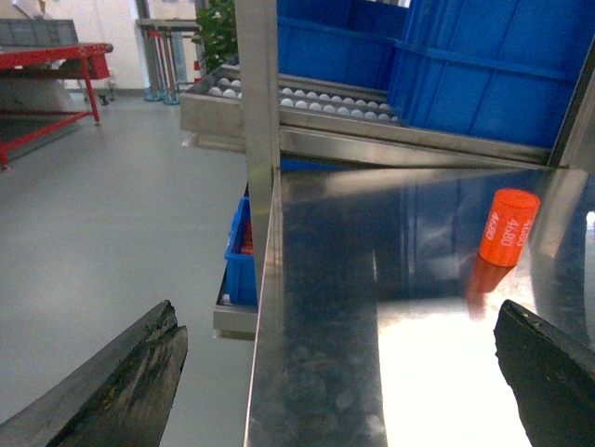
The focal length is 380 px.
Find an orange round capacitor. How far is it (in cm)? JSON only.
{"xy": [515, 207], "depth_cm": 41.3}
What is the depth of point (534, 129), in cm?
79.4
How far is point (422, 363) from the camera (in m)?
0.33
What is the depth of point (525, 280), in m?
0.43
